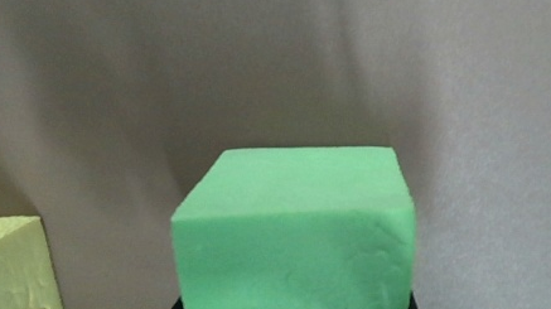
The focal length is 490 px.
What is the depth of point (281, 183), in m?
0.14
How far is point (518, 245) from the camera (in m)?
0.18
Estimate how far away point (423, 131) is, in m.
0.17
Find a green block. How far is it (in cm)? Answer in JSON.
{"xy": [295, 239], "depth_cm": 11.8}
